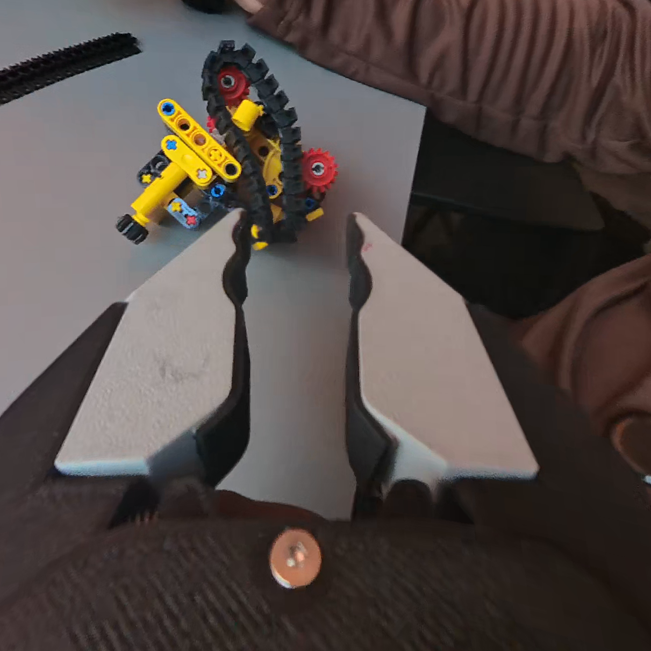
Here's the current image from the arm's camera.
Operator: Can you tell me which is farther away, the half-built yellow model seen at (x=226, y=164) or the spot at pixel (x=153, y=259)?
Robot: The spot at pixel (x=153, y=259), I'd say.
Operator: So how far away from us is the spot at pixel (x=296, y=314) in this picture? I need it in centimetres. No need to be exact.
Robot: Looks like 20 centimetres.
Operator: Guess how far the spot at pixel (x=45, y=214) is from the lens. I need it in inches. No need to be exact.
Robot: It's about 7 inches away.
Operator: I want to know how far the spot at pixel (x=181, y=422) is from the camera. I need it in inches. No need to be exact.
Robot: I'd say 3 inches.
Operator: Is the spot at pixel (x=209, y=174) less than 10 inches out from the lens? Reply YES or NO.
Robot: YES
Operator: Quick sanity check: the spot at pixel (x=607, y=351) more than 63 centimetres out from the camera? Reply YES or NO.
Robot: NO
